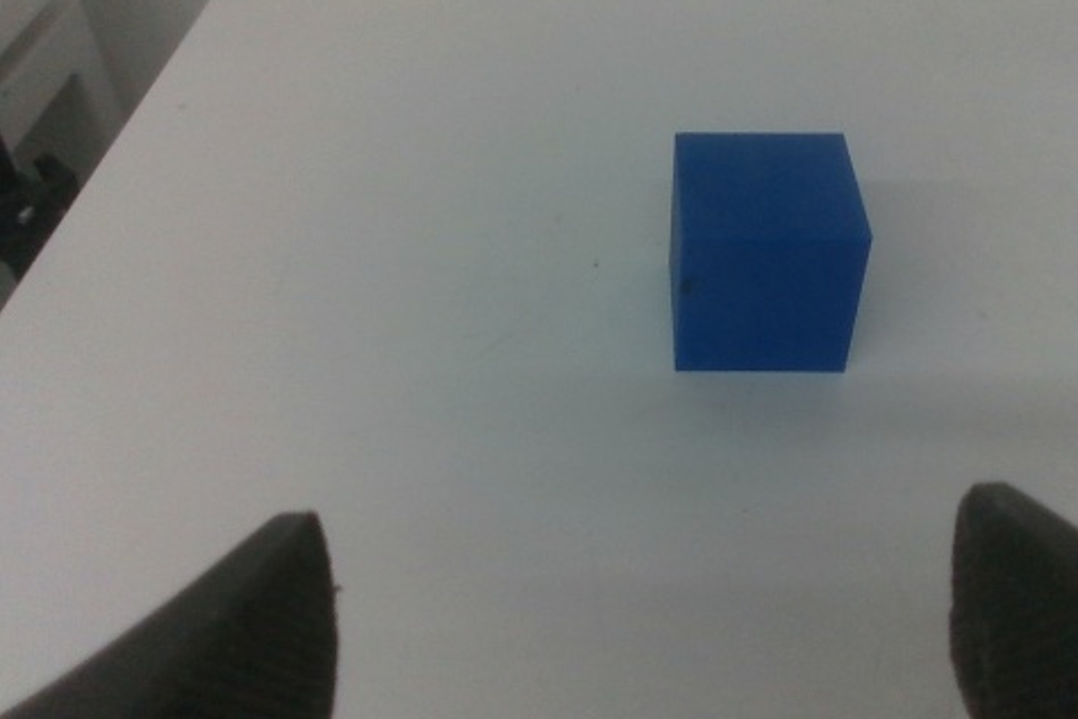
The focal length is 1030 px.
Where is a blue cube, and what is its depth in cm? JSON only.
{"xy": [767, 253], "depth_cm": 25.9}
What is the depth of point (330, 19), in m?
0.454
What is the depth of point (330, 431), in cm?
27.6
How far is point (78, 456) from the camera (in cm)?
27.1
